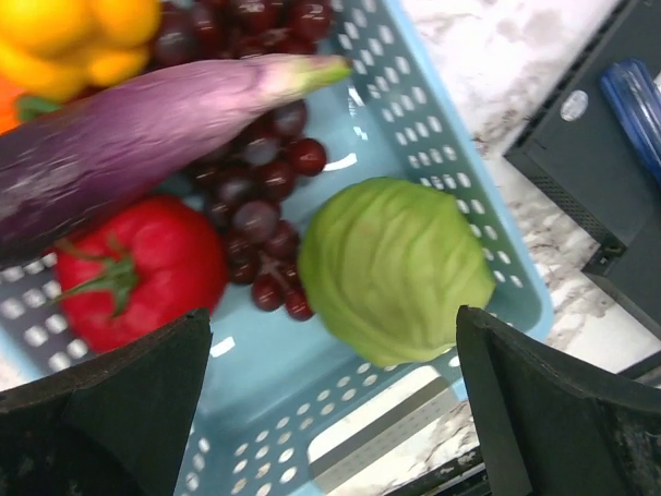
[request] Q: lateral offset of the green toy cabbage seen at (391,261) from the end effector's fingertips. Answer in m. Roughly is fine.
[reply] 0.02 to the right
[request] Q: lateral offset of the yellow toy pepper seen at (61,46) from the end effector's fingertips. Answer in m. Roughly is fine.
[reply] 0.09 to the left
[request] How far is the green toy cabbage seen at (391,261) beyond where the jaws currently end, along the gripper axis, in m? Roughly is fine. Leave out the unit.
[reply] 0.03
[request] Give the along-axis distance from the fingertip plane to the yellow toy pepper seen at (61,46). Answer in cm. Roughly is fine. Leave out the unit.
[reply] 7
